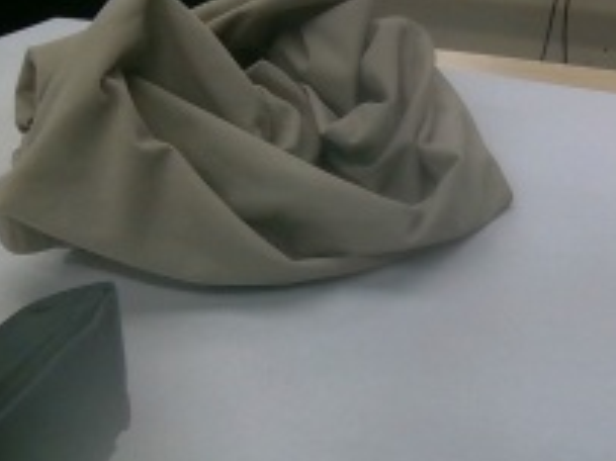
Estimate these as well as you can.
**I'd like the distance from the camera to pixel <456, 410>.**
About 19.9 centimetres

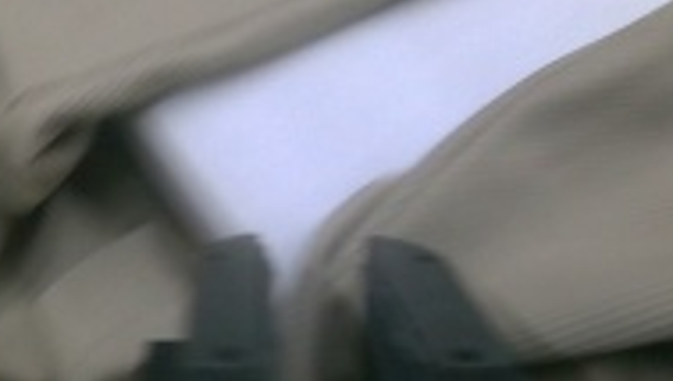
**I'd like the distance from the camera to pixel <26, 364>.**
About 16.6 centimetres

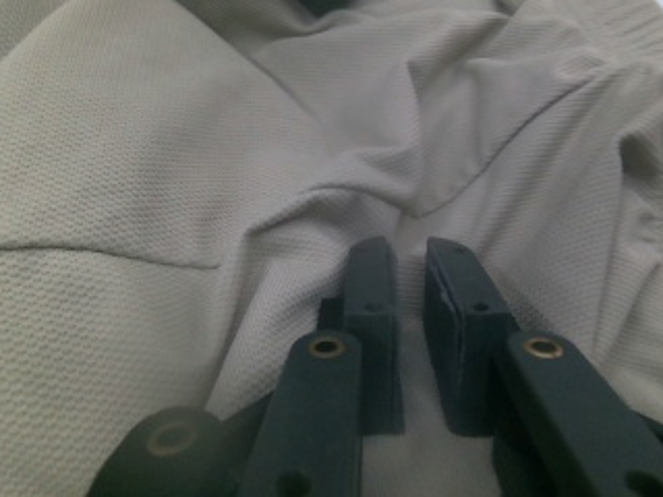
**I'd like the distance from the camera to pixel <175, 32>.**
About 13.8 centimetres

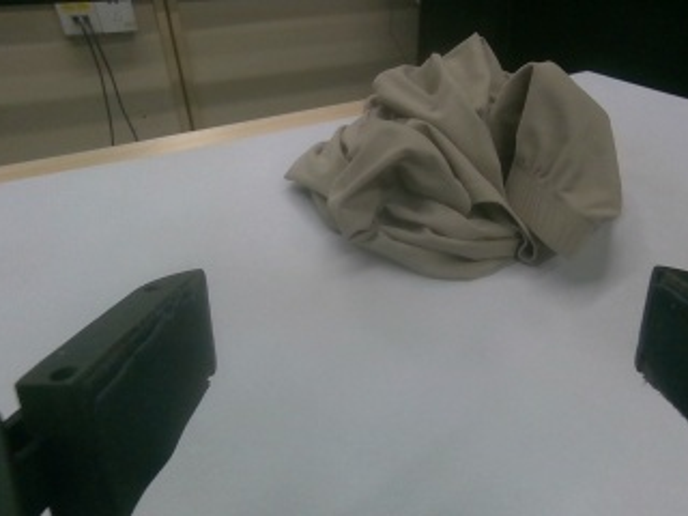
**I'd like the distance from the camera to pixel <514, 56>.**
About 140.5 centimetres

